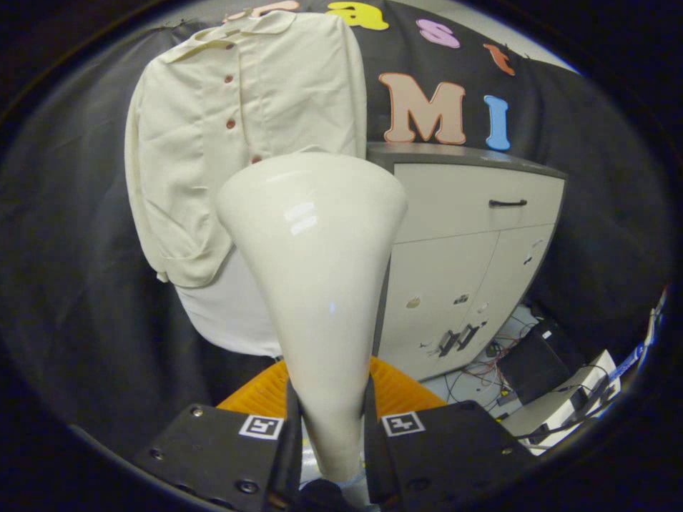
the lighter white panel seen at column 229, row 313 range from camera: 38.2cm
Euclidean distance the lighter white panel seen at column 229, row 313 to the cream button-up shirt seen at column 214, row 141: 33.3cm
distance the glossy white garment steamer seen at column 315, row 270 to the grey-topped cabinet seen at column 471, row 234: 39.3cm
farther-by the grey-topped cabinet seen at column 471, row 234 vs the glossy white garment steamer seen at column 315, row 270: 29.8cm
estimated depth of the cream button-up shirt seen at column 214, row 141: 26.1cm
